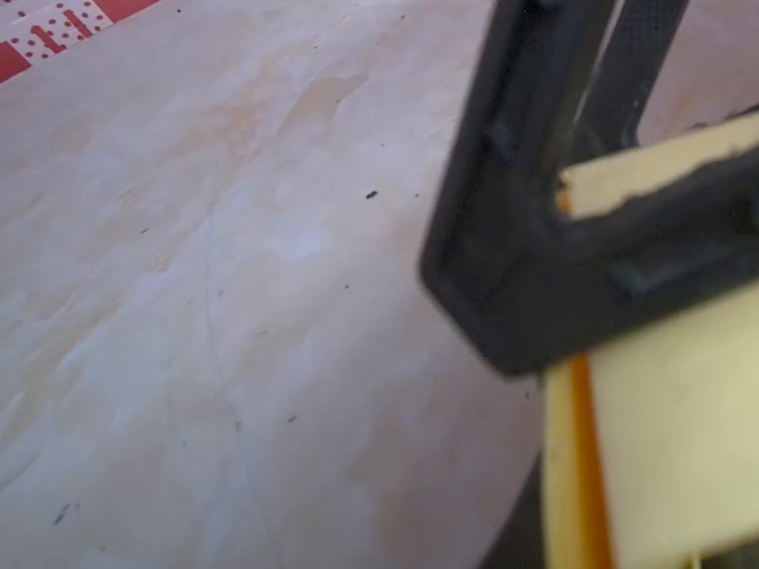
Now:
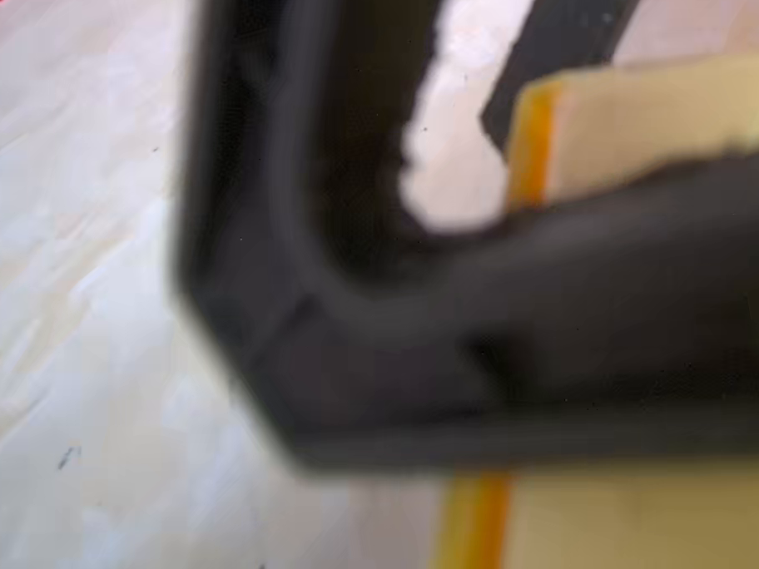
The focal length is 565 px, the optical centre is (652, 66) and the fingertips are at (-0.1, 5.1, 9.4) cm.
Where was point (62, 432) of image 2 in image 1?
[56, 492]
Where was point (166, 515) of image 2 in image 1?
[179, 543]
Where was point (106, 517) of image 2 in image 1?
[113, 556]
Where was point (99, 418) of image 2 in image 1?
[96, 474]
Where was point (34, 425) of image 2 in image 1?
[22, 489]
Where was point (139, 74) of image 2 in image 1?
[122, 166]
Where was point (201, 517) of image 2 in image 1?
[217, 539]
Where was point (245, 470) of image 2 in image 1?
[259, 494]
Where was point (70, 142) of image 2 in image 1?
[46, 231]
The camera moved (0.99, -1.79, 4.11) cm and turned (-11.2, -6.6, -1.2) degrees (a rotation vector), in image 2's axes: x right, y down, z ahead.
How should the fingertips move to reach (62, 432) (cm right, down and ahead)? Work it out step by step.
Same point in image 1: (56, 492)
Lens distortion: small
Corrected for the turn = (56, 492) rotated by (11.2, 6.6, 1.2) degrees = (224, 300)
Disparity in x = 224 − 62 = 162 px
Pixels from centre = 224 − 652 = -428 px
Depth = (focal length × move right − pixels from centre × move ahead) ÷ disparity = (565 × 0.99 − (-428) × 4.11) ÷ 162 = (559.35 − (-1759.08)) ÷ 162 = 2318.43 ÷ 162 = 14.3 cm
Right of the camera ≈ -15.0 cm
Down from the camera ≈ 8.7 cm
Offset = (right, down, depth) − fingertips = (-15.0, 8.7, 14.3) − (-0.1, 5.1, 9.4) = (-14.9, 3.6, 4.9) cm
Would the fingertips close on that exact spot? no
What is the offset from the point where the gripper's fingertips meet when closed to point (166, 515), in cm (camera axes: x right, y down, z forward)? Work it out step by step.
Same point in image 1: (179, 543)
Lens distortion: small
Corrected for the turn = (179, 543) rotated by (11.2, 6.6, 1.2) degrees = (321, 345)
Disparity in y = 345 − 515 = -170 px
Pixels from centre = 345 − 66 = 279 px
Depth = (focal length × move down − pixels from centre × move ahead) ÷ disparity = (565 × (-1.79) − 279 × 4.11) ÷ (-170) = (-1011.35 − 1146.69) ÷ (-170) = -2158.04 ÷ (-170) = 12.7 cm
Right of the camera ≈ -11.0 cm
Down from the camera ≈ 9.5 cm
Offset = (right, down, depth) − fingertips = (-11.0, 9.5, 12.7) − (-0.1, 5.1, 9.4) = (-10.9, 4.4, 3.3) cm
Would the fingertips close on that exact spot? no
